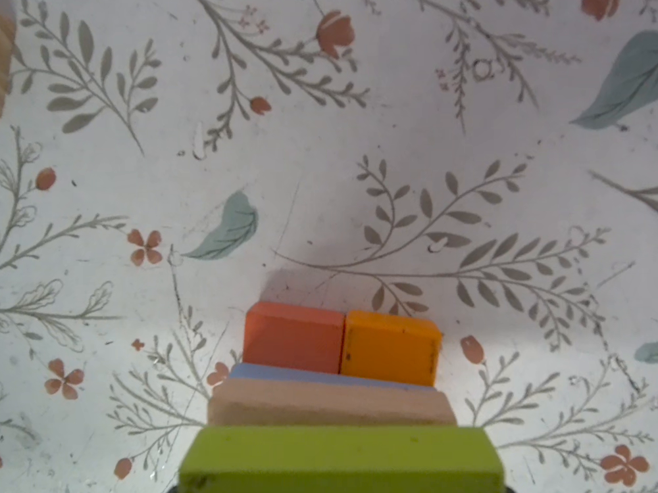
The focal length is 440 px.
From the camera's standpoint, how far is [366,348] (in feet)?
0.427

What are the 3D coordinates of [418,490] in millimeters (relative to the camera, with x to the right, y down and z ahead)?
(16, 41, 78)

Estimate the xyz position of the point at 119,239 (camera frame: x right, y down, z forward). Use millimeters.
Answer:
(-69, -2, 149)

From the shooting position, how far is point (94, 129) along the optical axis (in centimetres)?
14.6

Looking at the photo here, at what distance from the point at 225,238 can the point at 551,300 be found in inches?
4.20

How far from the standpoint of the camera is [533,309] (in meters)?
0.139

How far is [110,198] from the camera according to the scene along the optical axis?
0.148m

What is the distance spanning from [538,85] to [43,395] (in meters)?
0.191

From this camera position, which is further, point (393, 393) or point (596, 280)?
point (596, 280)

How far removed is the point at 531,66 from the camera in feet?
0.431

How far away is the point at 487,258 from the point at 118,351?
5.02 inches

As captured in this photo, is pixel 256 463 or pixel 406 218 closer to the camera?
pixel 256 463

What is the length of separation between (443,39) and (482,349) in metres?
0.091

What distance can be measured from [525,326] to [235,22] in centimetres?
12.7

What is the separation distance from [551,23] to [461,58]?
2.7cm

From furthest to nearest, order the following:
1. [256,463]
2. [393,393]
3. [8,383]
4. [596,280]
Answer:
[8,383]
[596,280]
[393,393]
[256,463]

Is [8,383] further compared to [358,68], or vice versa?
[8,383]

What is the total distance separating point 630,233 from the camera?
0.133 m

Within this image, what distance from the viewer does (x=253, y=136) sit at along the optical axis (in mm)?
141

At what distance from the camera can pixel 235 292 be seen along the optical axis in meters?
0.147

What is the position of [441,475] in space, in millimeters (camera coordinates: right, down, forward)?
(20, 39, 77)

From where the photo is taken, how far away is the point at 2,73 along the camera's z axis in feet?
0.475

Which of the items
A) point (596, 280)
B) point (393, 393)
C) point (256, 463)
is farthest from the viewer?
point (596, 280)
